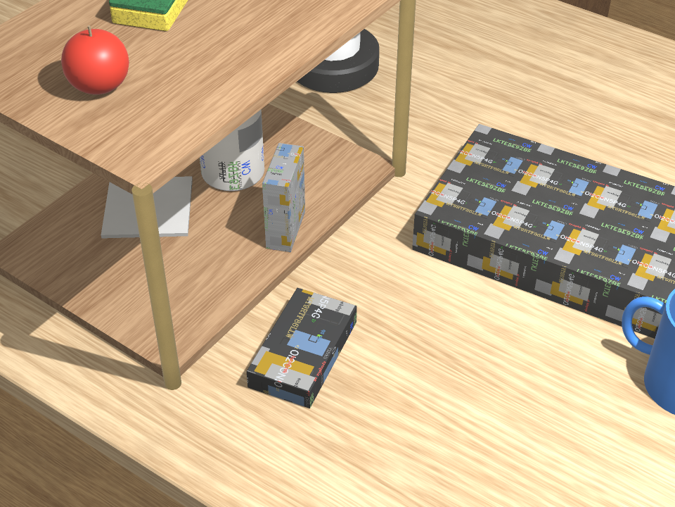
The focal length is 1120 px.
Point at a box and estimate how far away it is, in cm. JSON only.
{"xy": [284, 197], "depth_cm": 116.4}
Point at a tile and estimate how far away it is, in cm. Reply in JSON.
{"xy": [166, 205], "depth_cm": 126.6}
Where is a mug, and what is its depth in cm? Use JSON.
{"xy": [657, 353], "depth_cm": 106.5}
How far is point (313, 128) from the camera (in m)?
1.374
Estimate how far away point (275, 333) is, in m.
1.119
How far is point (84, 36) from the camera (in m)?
0.989
